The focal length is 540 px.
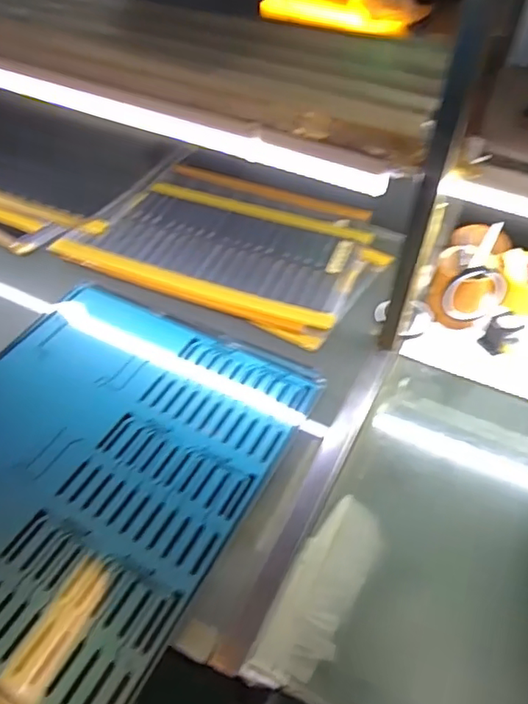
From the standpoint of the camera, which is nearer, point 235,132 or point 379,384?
point 235,132

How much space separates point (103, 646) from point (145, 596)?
0.196 ft

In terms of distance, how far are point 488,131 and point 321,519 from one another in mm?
500

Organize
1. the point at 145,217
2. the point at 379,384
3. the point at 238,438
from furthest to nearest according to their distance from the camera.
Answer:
the point at 145,217 > the point at 379,384 > the point at 238,438

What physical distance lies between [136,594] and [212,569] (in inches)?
3.27

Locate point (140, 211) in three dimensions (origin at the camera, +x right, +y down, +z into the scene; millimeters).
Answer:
(-245, -278, 1061)

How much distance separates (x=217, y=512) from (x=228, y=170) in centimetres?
75.0

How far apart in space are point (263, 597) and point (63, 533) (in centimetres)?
23.9

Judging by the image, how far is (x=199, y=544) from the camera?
61.0 cm

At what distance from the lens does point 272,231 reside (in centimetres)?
100.7

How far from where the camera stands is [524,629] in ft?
2.52

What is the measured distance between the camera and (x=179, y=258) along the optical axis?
97.3 cm

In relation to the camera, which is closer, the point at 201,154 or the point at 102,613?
the point at 102,613

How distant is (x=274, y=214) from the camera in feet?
3.42

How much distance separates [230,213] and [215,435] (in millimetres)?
518

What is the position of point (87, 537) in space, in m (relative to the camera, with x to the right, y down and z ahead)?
(-0.200, 0.211, 0.611)

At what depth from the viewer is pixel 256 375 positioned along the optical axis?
784 mm

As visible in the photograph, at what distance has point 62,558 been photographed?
597 mm

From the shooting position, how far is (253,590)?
585mm

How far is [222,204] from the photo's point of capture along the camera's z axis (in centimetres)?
106.5

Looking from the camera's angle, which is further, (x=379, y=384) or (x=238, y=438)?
(x=379, y=384)

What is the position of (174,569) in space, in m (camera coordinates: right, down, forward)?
(-0.098, 0.239, 0.588)

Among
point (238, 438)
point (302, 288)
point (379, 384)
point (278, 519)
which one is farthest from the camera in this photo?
point (302, 288)
